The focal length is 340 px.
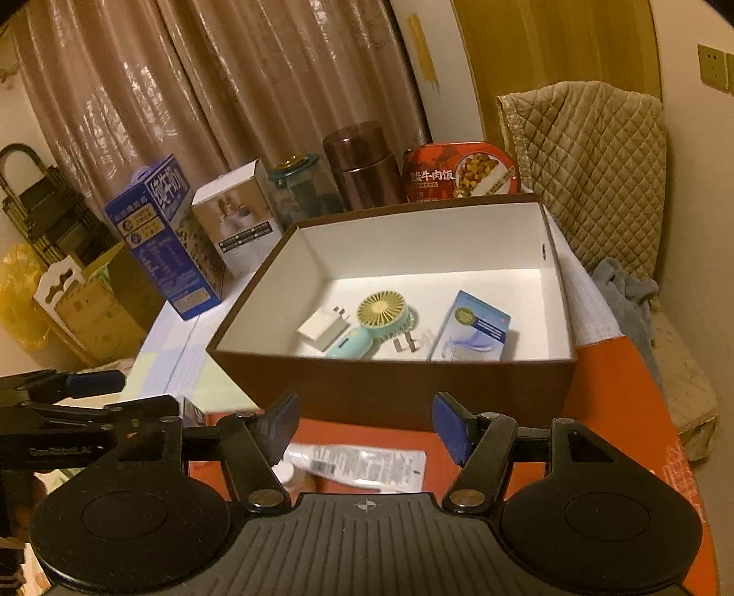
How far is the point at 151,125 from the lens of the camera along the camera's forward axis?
1197 millimetres

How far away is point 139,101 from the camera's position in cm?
109.5

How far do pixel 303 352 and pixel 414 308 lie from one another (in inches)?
6.32

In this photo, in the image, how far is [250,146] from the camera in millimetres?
1334

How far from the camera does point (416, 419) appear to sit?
31.0cm

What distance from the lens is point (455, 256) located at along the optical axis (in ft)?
1.483

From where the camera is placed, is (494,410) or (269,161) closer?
(494,410)

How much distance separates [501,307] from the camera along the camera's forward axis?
0.405 m

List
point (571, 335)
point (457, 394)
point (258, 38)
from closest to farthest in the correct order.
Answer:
point (571, 335), point (457, 394), point (258, 38)

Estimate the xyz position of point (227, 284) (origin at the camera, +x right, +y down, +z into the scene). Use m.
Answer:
(-0.283, -0.068, 0.660)

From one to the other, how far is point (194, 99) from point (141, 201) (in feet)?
3.567

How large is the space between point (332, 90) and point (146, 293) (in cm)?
111.6

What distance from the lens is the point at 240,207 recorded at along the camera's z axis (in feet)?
1.848

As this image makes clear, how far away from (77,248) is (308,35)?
1566mm

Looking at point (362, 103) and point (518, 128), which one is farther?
point (362, 103)

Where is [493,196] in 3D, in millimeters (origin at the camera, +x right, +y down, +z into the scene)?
(152, -144, 372)

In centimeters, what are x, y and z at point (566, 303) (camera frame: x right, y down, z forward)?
(16.0, -1.2, 24.1)

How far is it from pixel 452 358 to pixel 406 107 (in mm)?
1323

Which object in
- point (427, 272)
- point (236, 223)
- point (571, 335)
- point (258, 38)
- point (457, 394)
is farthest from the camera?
point (258, 38)

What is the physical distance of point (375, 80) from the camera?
1187 mm

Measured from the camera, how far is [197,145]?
131.2 cm

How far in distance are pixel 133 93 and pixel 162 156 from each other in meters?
0.380

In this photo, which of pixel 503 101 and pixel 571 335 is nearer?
pixel 571 335
